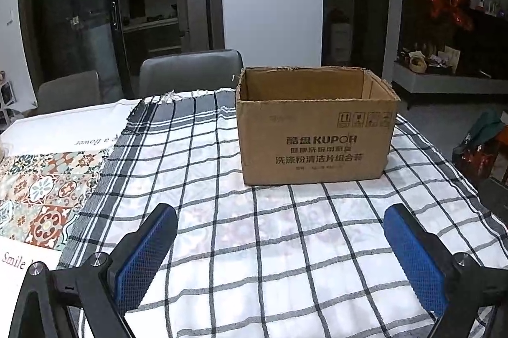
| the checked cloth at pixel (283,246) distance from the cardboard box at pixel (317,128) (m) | 0.165 |
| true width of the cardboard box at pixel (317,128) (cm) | 22.5 |
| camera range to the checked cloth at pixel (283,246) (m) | 0.307 |
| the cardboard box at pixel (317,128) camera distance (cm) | 34.9 |
